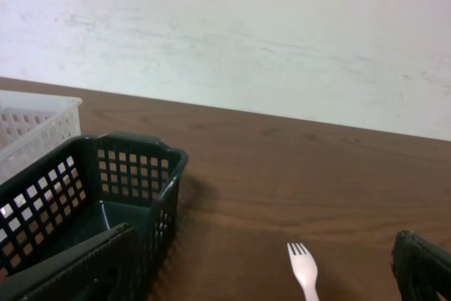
[INFO] the black basket at pixel 93,196 forward distance from tips along the approach axis: 19.0 cm
[INFO] the white basket at pixel 24,109 forward distance from tips along the approach axis: 26.7 cm
[INFO] left or right from the gripper to the black basket at pixel 93,196: left
[INFO] the white basket at pixel 24,109 lateral side vs the fingertips: left
